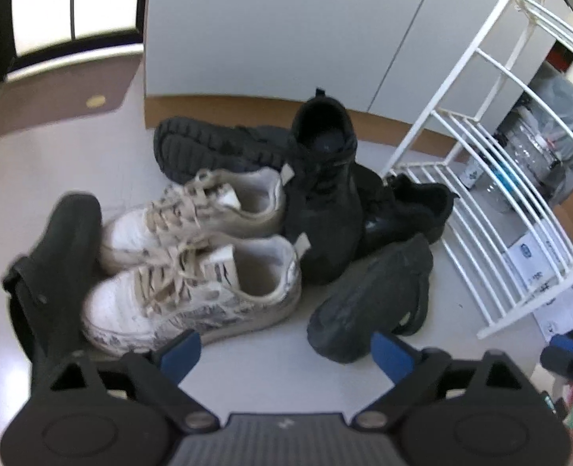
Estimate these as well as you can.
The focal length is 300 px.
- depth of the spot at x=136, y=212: 32 centimetres.
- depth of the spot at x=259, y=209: 36 centimetres.
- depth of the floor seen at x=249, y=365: 30 centimetres.
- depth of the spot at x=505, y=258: 55 centimetres.
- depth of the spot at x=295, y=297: 33 centimetres.
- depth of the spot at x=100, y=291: 26 centimetres.
